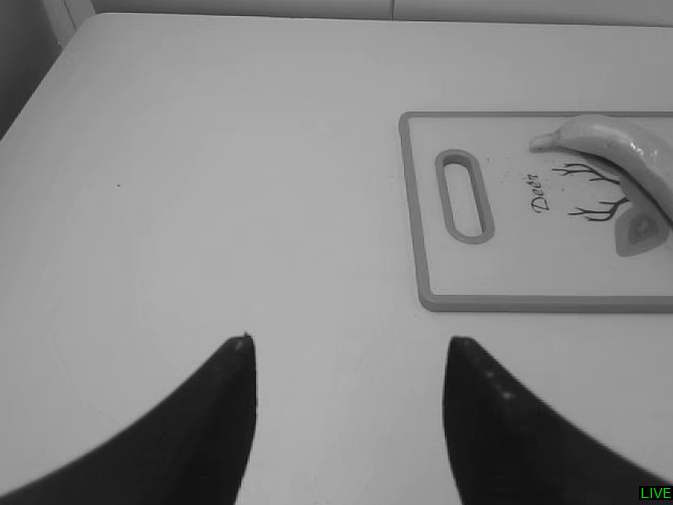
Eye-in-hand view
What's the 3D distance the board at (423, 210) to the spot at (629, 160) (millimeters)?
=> 185 millimetres
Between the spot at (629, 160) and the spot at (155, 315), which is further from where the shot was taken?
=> the spot at (629, 160)
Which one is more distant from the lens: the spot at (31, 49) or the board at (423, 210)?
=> the spot at (31, 49)
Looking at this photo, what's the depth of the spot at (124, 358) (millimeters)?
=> 362 millimetres
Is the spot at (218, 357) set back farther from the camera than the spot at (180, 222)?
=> no
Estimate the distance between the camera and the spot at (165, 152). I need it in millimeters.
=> 497 millimetres
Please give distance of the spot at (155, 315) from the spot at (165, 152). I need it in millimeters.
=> 182 millimetres
